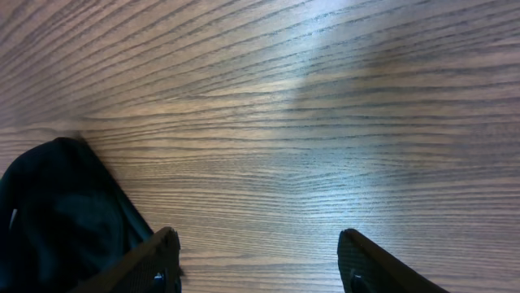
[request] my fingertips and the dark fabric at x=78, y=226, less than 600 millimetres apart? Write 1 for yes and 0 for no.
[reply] 1
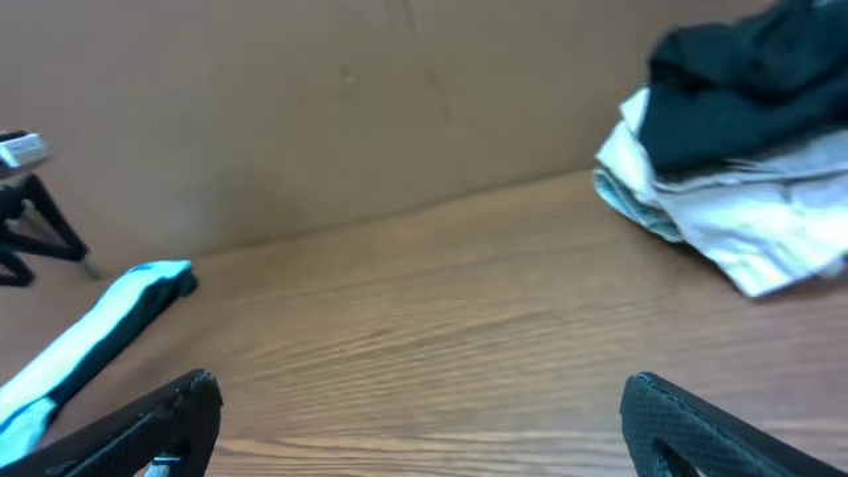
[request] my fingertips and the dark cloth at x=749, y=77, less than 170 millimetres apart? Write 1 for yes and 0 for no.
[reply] 0
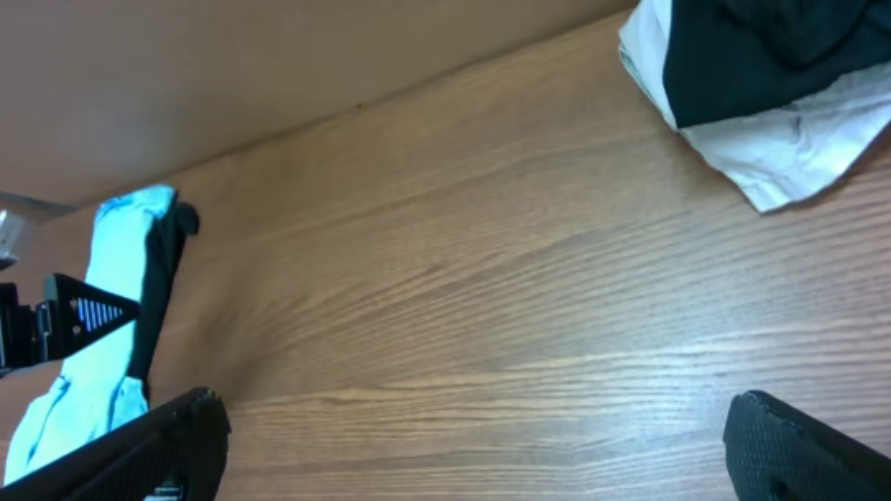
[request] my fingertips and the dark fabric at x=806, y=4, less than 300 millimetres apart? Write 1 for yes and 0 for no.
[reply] 0
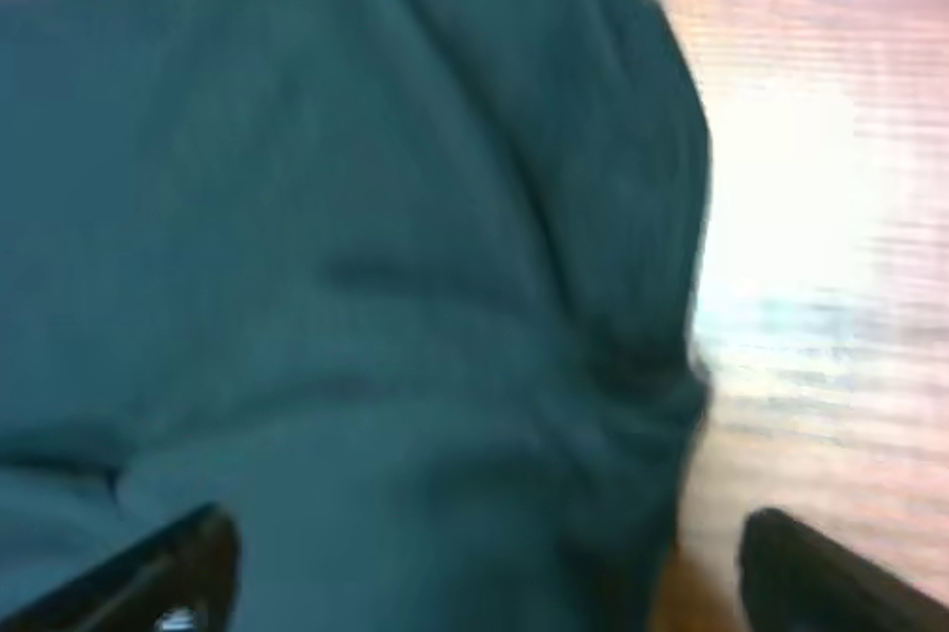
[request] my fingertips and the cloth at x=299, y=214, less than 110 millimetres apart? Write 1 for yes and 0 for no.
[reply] 0
